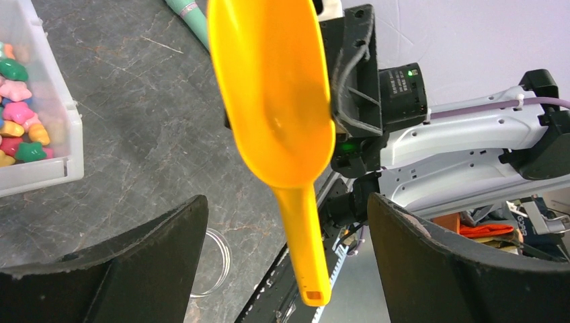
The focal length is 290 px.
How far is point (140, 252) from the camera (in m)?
0.08
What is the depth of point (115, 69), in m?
0.40
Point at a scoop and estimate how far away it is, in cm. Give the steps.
Location: (266, 43)
Edge pixels: (242, 157), (334, 140)
Span in the image = √((334 - 242)² + (157 - 140)²) = 94 px
Actual span ≈ 5.2 cm
Depth = focal length · actual span / span in the image = 290 · 5.2 / 94 = 16.0 cm
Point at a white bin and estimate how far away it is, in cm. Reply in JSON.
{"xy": [34, 175], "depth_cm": 26.5}
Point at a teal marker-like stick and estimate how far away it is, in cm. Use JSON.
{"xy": [195, 16], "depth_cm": 50.3}
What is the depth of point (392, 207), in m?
0.12
